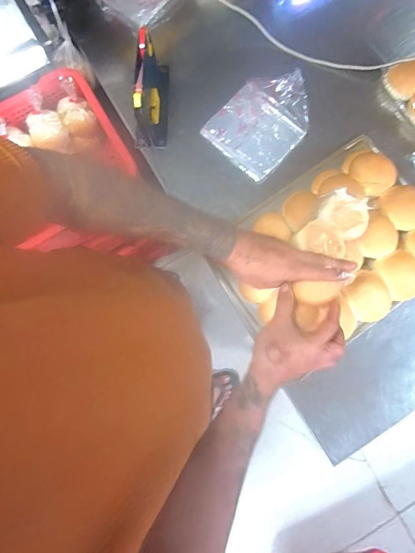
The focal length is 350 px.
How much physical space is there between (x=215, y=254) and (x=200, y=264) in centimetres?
96.2

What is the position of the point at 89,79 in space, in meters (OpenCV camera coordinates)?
(-0.307, -0.521, 0.866)

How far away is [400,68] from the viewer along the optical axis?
2.400 feet

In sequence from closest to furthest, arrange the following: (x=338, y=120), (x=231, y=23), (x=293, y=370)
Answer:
1. (x=293, y=370)
2. (x=338, y=120)
3. (x=231, y=23)

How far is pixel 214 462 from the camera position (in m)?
0.44

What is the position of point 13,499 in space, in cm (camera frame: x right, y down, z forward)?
(-10.9, 12.2, 22.0)

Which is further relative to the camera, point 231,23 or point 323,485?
point 323,485

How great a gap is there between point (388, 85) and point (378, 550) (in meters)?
1.49

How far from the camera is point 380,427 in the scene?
27.43 inches

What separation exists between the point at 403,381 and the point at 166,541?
20.70 inches

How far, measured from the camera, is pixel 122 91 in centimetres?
89.2

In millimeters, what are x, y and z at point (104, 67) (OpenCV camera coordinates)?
(-266, -547, 856)

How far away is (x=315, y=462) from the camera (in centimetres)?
137.6

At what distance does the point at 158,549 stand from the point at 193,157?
67.5 centimetres

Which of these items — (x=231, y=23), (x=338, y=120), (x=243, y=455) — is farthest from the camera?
(x=231, y=23)

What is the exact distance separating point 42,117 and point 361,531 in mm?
1687

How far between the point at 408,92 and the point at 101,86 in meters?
0.75

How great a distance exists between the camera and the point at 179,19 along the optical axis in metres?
0.87

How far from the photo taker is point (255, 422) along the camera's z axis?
441mm

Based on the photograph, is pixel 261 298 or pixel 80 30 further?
pixel 80 30

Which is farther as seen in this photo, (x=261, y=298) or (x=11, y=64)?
(x=11, y=64)

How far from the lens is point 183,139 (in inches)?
30.54

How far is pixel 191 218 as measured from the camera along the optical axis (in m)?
0.45
